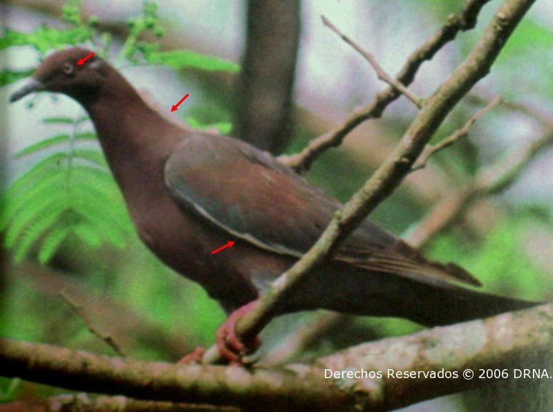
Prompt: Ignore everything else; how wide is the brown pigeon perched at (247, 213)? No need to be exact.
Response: 5 inches

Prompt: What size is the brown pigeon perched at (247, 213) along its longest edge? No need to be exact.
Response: 14 inches

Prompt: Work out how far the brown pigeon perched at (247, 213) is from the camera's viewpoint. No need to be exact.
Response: 33 inches

